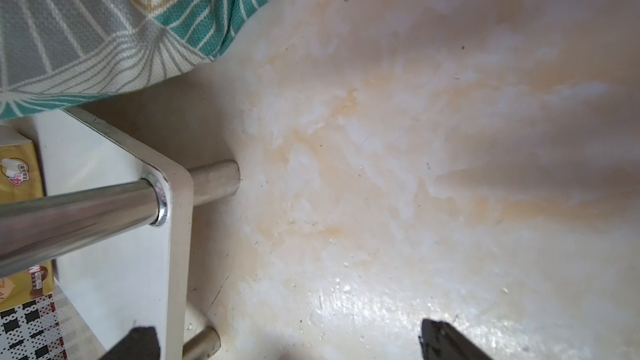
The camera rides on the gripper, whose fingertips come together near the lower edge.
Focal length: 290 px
Sideways move to line up with the shelf leg located at 7,229, please. I need it in cm.
left by 12
How far past the fingertips, in the pointing direction, is the shelf leg located at 7,229 in cm? Just the number.
4
